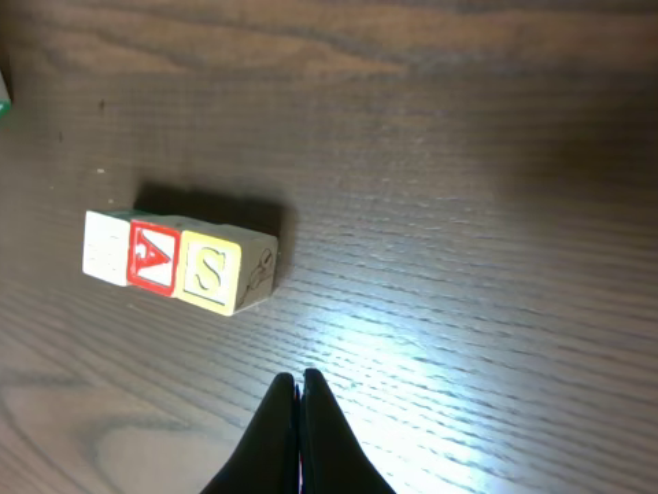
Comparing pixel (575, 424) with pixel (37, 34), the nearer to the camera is pixel (575, 424).
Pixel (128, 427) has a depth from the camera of 24.7 cm.
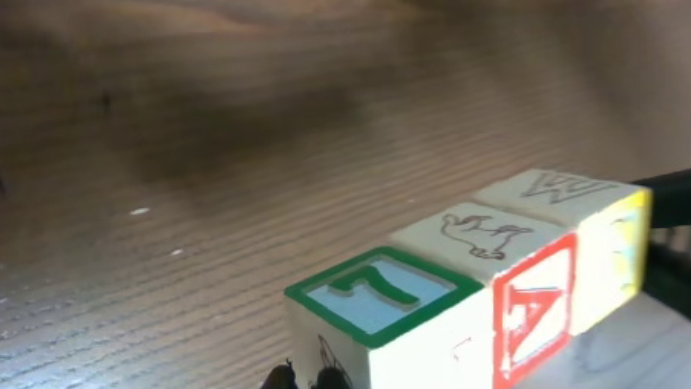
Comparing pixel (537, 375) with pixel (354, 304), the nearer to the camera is pixel (354, 304).
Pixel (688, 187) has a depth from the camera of 12.7 cm.
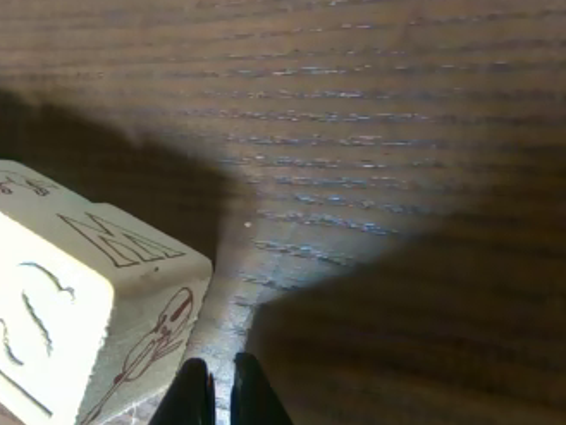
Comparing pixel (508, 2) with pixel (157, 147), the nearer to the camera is pixel (508, 2).
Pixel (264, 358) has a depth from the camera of 10.3 cm.
